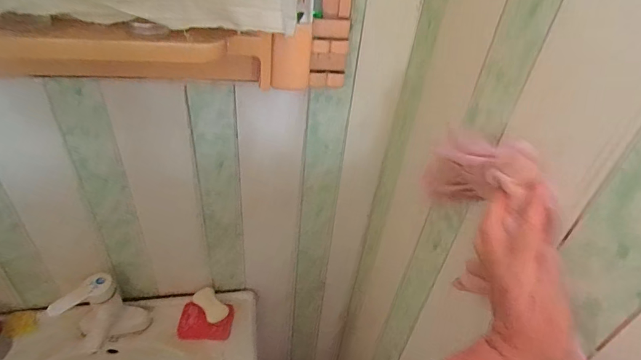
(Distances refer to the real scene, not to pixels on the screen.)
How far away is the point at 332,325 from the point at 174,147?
0.675 metres

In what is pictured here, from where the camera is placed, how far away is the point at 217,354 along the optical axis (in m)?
0.858

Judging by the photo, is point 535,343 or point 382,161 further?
point 382,161

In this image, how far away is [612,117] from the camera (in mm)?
283

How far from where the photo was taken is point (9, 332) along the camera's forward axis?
2.676 feet

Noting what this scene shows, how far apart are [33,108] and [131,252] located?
1.393ft

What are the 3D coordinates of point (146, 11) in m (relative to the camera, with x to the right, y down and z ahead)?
(-0.216, -0.208, 0.467)

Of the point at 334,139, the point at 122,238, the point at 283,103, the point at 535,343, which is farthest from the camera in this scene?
the point at 122,238

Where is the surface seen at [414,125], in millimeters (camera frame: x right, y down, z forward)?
(156, -90, 625)

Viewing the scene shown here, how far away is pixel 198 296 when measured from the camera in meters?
0.906

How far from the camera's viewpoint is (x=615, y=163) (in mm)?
281

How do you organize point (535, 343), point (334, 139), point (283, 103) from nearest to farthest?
point (535, 343)
point (283, 103)
point (334, 139)

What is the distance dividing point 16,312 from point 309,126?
31.77 inches

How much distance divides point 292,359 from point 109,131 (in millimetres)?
863

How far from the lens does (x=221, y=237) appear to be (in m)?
0.822

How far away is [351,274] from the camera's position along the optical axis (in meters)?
0.976

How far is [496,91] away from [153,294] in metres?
0.905

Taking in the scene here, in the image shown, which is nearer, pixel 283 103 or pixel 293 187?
pixel 283 103

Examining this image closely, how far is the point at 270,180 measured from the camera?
0.760 meters

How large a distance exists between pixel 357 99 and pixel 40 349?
847 millimetres

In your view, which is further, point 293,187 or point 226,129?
point 293,187

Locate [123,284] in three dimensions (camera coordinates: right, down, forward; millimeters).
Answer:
(-458, 242, 877)

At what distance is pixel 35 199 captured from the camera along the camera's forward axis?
912mm
